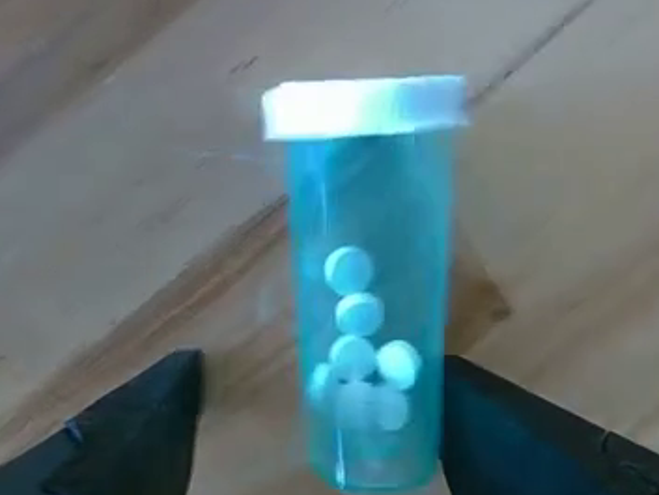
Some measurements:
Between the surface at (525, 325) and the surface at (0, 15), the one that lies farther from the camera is the surface at (525, 325).
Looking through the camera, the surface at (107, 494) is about 5.9 centimetres away.
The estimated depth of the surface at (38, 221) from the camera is 9.4 centimetres.
